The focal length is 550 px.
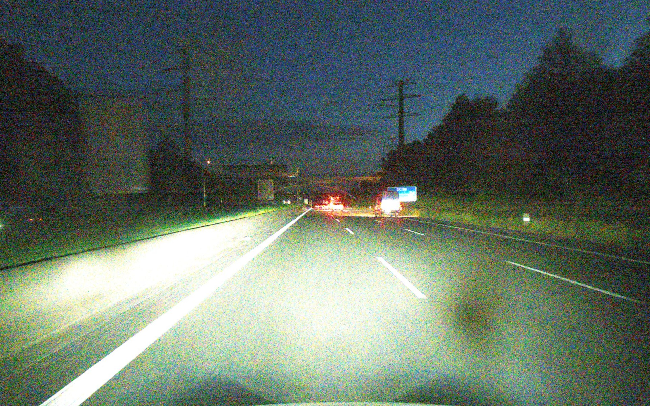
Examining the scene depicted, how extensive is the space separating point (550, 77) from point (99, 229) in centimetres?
4732

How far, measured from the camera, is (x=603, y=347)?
5.87 m

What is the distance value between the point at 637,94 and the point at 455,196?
40.6 metres

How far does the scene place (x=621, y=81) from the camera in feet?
99.6

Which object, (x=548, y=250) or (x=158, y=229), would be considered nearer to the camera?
(x=158, y=229)

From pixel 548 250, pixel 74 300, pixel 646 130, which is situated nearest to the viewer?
pixel 74 300

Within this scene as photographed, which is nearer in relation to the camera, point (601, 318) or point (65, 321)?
point (65, 321)

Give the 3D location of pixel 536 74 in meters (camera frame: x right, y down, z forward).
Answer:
(17.10, -9.90, 45.39)

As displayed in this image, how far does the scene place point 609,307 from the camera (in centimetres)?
818

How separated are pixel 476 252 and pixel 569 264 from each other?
3353mm

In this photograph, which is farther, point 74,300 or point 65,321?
point 74,300

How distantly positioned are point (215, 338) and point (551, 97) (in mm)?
45801

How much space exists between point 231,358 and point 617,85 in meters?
31.4

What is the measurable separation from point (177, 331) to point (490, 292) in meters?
5.52

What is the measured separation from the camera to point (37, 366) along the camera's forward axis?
16.4 ft

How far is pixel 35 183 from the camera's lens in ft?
171

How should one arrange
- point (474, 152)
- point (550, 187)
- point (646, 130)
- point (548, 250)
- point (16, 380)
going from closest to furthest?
point (16, 380), point (548, 250), point (646, 130), point (550, 187), point (474, 152)

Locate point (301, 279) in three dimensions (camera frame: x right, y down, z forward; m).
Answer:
(-0.57, 1.51, 10.76)

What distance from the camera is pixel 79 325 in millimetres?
6667

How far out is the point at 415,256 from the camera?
15.9m

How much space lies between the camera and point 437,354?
5.62 metres

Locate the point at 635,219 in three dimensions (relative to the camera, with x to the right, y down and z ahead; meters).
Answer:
(15.00, 0.95, 26.90)

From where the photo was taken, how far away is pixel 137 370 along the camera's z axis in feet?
16.2
